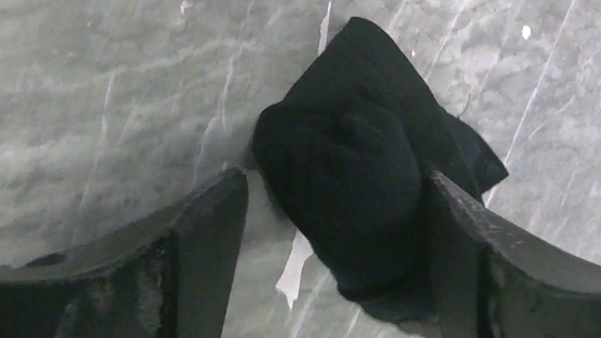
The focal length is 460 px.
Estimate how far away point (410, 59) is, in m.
0.186
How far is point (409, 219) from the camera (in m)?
0.140
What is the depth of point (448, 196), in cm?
11.5
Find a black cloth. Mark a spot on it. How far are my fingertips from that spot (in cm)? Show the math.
Where the fingertips would meet: at (333, 177), depth ≈ 14.9 cm
Black cloth: at (358, 131), depth ≈ 14.2 cm
Forward = object depth − fingertip depth = 14.2 − 14.9 = -0.7 cm
Right of the fingertips ≈ 0.8 cm
Down from the fingertips ≈ -1.5 cm
Distance = √(forward² + right² + down²) = √((-0.7)² + 0.8² + (-1.5)²) = 1.8 cm
